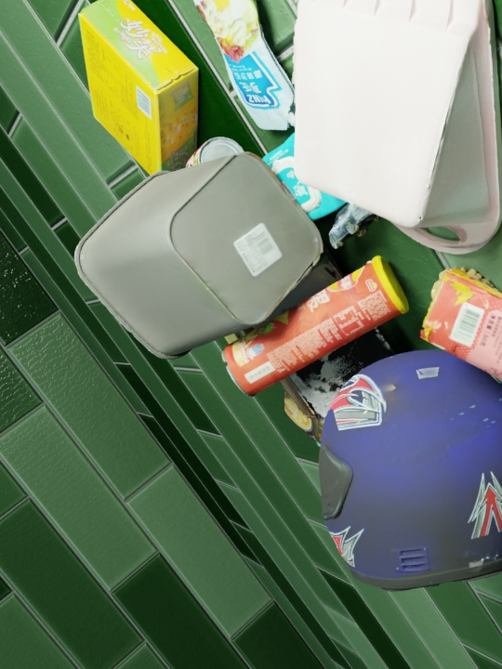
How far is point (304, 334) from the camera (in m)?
0.95
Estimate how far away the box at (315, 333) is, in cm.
111.3
